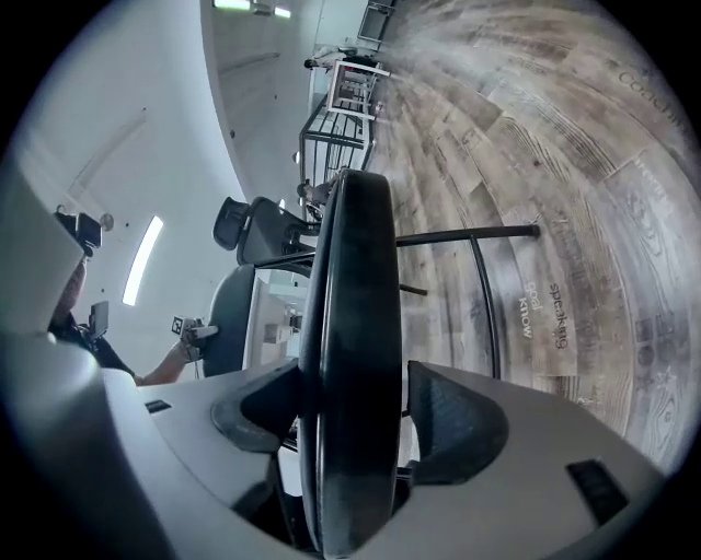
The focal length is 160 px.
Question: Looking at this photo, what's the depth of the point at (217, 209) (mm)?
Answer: Estimated at 2760 mm.

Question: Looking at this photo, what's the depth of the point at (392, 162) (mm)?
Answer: Estimated at 1060 mm.

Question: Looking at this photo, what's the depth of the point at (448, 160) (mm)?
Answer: Estimated at 501 mm.

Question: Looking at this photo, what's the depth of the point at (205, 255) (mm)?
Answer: Estimated at 3201 mm.

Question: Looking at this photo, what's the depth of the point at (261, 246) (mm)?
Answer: Estimated at 963 mm.

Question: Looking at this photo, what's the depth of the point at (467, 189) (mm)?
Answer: Estimated at 433 mm.

